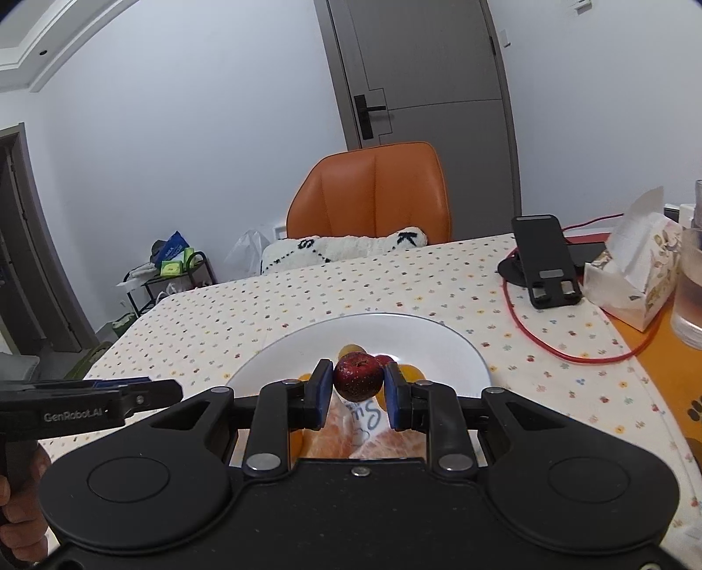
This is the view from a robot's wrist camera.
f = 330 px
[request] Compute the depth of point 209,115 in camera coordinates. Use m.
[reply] 1.509 m
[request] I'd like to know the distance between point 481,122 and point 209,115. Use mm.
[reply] 1485 mm
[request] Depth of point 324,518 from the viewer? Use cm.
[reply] 4.3 cm
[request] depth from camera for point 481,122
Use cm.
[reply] 146.7 cm
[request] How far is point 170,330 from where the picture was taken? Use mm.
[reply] 451 mm
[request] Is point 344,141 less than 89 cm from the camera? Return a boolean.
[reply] false
